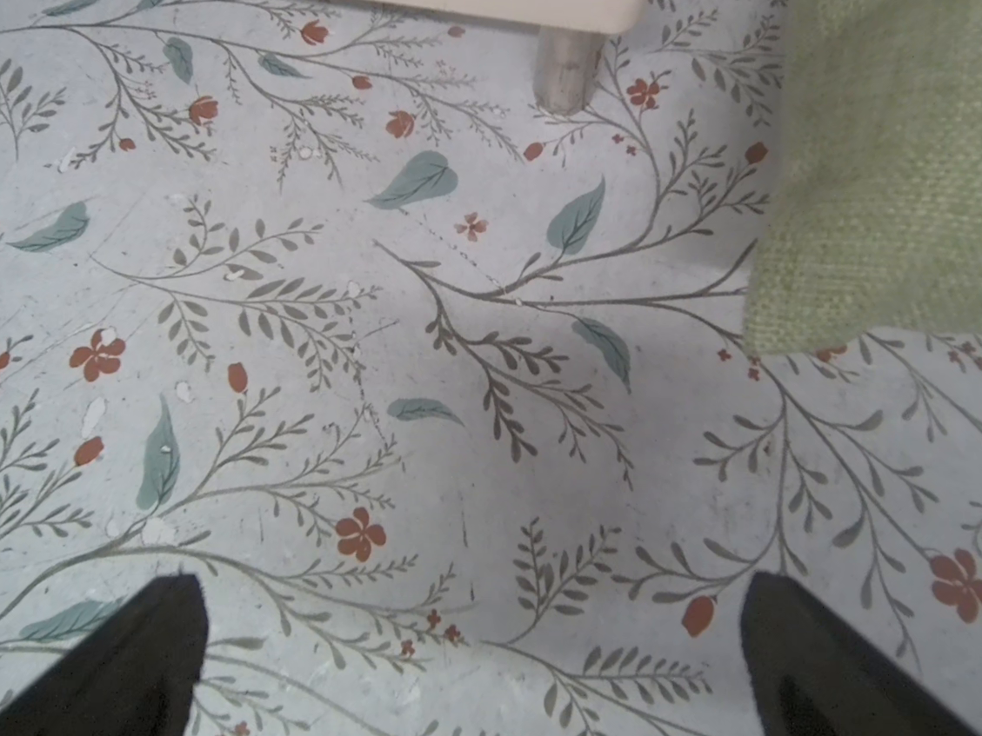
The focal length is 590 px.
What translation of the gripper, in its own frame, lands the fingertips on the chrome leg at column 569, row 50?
3.2 cm to the right / 6.4 cm up / 15.3 cm forward.
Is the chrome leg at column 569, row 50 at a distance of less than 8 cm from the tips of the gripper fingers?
No.
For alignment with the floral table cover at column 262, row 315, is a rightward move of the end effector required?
No.
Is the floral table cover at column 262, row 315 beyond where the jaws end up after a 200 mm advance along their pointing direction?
No.
